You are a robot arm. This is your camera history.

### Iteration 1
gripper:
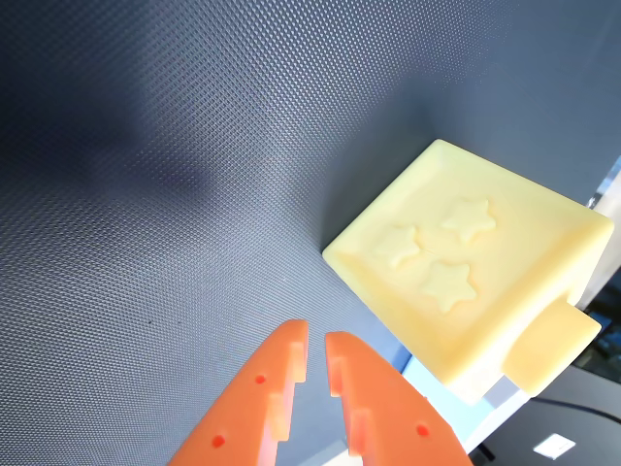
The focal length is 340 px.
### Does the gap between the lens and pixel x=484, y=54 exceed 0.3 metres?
no


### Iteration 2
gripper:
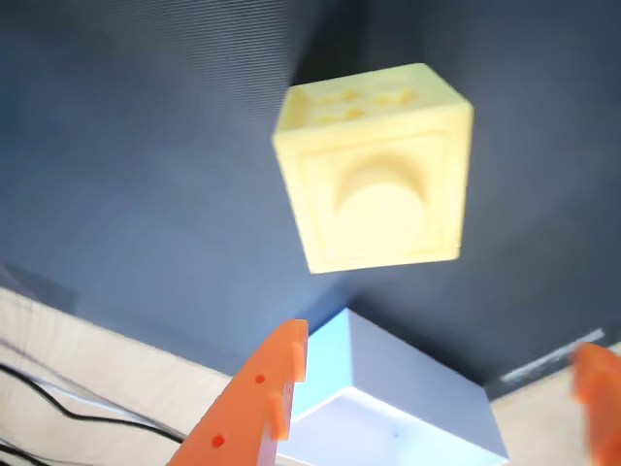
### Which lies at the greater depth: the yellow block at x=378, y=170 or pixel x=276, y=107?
pixel x=276, y=107


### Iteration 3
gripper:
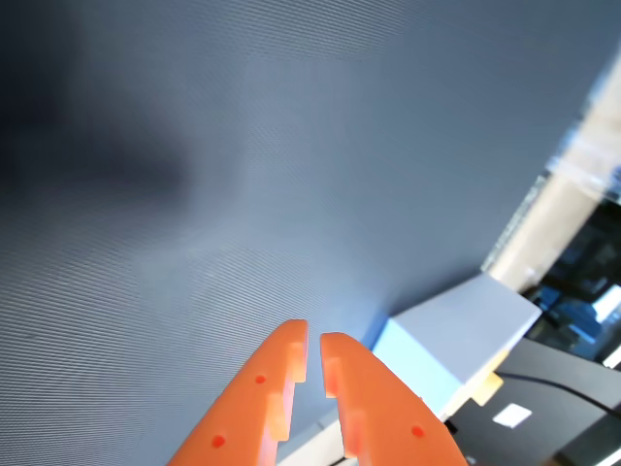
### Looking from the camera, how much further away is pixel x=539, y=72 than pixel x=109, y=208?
0.140 metres

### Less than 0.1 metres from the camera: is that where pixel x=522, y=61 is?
no

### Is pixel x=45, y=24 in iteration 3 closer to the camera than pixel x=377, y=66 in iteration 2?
yes

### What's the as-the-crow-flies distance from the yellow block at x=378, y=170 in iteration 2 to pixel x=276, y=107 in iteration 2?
0.069 metres

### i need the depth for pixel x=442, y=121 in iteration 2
0.088 metres

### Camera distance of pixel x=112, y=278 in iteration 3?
0.134 metres

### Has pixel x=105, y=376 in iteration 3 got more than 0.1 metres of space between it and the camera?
yes

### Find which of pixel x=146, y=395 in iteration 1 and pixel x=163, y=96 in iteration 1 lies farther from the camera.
pixel x=146, y=395 in iteration 1

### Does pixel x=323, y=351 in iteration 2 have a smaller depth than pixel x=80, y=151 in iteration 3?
no

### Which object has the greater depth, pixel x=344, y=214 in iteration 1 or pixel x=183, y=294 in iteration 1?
pixel x=344, y=214 in iteration 1

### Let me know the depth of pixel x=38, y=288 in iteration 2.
0.226 metres

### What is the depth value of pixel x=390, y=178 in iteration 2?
0.096 metres

